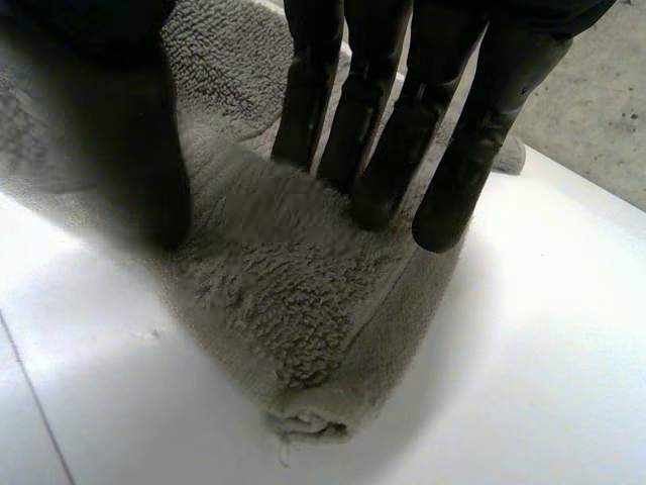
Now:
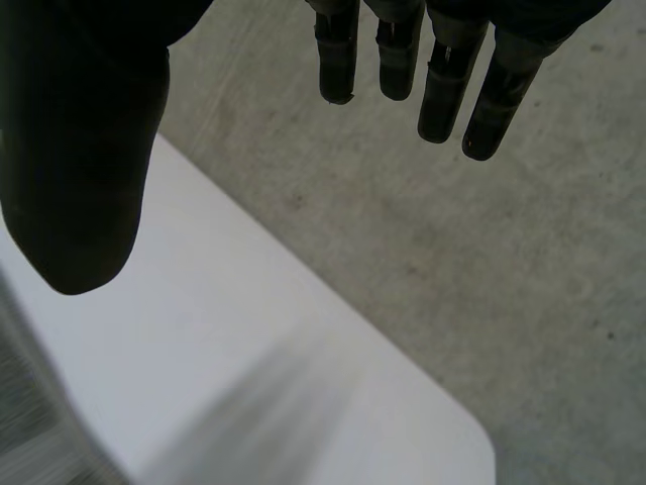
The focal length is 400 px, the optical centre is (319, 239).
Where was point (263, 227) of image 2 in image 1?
[567, 168]
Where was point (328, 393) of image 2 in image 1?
out of view
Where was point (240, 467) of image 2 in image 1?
out of view
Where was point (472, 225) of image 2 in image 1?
out of view
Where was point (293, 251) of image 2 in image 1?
[620, 195]
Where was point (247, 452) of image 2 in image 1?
out of view
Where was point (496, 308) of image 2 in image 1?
out of view
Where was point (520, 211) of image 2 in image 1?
out of view
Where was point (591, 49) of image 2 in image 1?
out of view
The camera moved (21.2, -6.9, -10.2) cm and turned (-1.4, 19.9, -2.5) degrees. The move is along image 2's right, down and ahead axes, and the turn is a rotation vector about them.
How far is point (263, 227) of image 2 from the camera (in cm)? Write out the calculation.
In image 1: (567, 168)
Lens distortion: small
Without the rotation = (567, 168) rotated by (1.4, -19.9, 2.5) degrees = (406, 175)
Shift in x = 406 - 263 = 143 px
Pixels from centre = 406 - 319 = 87 px
Depth = (focal length · move right - pixels from centre · move ahead) / shift = (400 · 21.2 - 87 · (-10.2)) / 143 = (8480 - (-887.4)) / 143 = 9367.4 / 143 = 65.5 cm
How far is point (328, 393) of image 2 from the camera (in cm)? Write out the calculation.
In image 1: out of view, so can't triangulate
Depth by eye ≈ 44.2 cm
